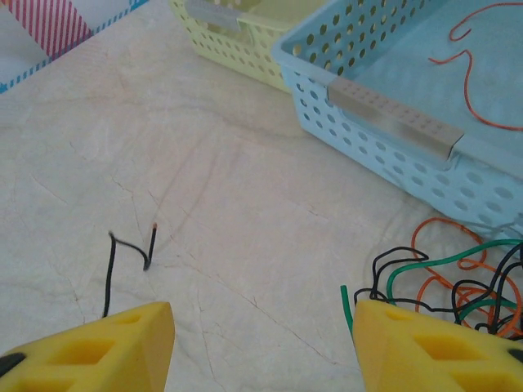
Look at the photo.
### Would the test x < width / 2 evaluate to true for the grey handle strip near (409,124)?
no

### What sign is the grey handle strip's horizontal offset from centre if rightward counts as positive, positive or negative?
positive

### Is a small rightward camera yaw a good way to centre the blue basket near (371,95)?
yes

